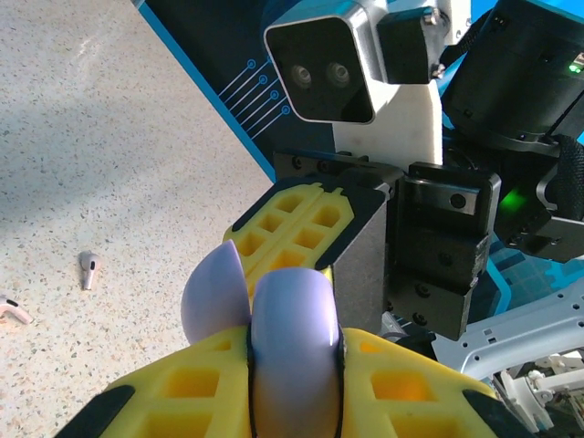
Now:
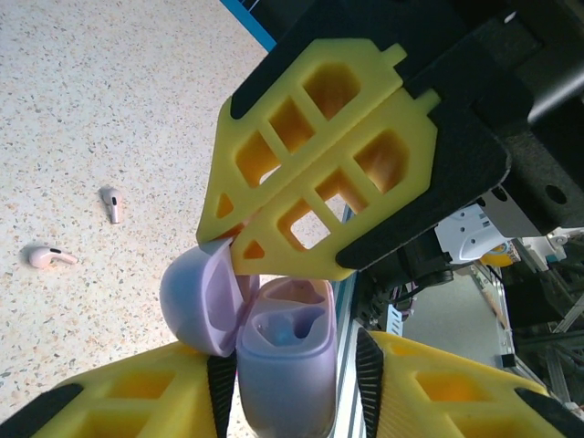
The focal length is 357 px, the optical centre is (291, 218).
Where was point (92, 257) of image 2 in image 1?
[50, 321]
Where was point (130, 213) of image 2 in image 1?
[105, 283]
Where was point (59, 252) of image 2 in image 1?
[16, 305]
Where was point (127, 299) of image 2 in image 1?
[74, 378]
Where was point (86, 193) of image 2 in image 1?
[64, 254]
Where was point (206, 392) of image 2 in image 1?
on the gripper
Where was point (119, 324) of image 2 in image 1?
[55, 407]
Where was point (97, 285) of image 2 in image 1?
[45, 354]
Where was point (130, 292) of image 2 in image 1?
[80, 370]
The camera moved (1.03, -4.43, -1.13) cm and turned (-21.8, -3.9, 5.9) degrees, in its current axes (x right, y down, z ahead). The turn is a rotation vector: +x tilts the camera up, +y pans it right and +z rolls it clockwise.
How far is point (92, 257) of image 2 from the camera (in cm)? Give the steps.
Match in image 1: (50, 321)
Lens distortion: small
With the camera's turn undone = (50, 321) rotated by (21.8, 3.9, -5.9) degrees = (98, 202)
Disparity in y = 202 - 257 = -55 px
Pixels from centre = 202 - 218 = -16 px
Depth = (focal length * move down - pixels from centre * move ahead) / disparity = (357 * (-4.43) - (-16) * (-1.13)) / (-55) = (-1581.51 - 18.08) / (-55) = -1599.59 / (-55) = 29.1 cm
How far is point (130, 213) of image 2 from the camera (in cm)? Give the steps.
Match in image 1: (105, 283)
Lens distortion: small
With the camera's turn undone = (105, 283) rotated by (21.8, 3.9, -5.9) degrees = (136, 163)
Disparity in y = 163 - 213 = -50 px
Pixels from centre = 163 - 218 = -55 px
Depth = (focal length * move down - pixels from centre * move ahead) / disparity = (357 * (-4.43) - (-55) * (-1.13)) / (-50) = (-1581.51 - 62.15) / (-50) = -1643.66 / (-50) = 32.9 cm
